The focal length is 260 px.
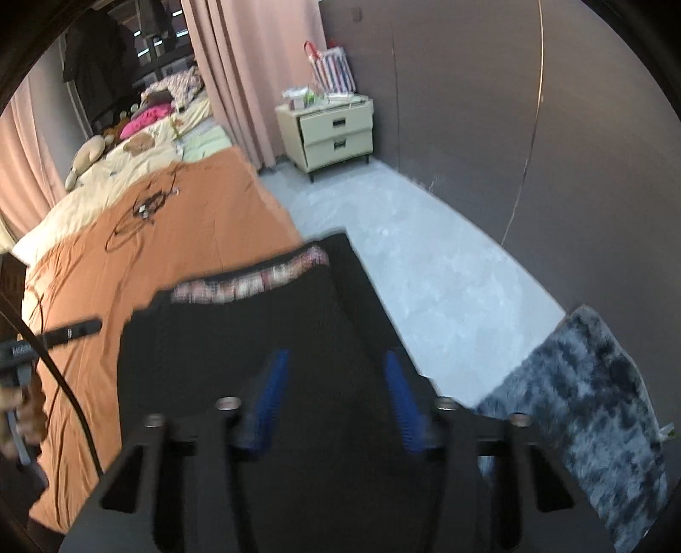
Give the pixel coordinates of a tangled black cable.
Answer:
[141, 213]

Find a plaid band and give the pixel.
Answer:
(251,281)

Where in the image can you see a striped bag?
[332, 68]

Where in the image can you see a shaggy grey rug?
(588,417)

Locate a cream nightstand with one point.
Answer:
(336, 132)

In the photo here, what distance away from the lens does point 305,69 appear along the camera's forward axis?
4.224ft

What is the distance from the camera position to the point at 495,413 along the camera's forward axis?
0.635 meters

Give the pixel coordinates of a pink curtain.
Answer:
[238,77]

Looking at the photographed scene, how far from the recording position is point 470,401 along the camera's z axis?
2.280ft
